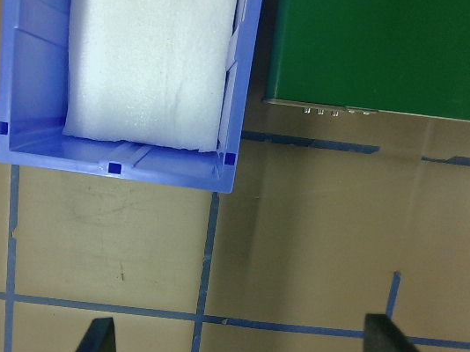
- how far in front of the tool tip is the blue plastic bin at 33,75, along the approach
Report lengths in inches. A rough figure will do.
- 8 inches.
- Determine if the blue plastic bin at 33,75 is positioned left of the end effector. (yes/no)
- yes
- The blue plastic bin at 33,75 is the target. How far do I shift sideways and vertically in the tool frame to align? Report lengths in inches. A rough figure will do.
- It's 6 inches left and 5 inches up.
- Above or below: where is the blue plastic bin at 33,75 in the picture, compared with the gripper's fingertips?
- The blue plastic bin at 33,75 appears above the gripper's fingertips in the picture.
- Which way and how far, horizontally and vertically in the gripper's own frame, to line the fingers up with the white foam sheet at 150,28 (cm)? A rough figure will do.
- Move 7 centimeters left and 19 centimeters up.
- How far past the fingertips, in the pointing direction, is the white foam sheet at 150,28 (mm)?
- Estimated 280 millimeters.
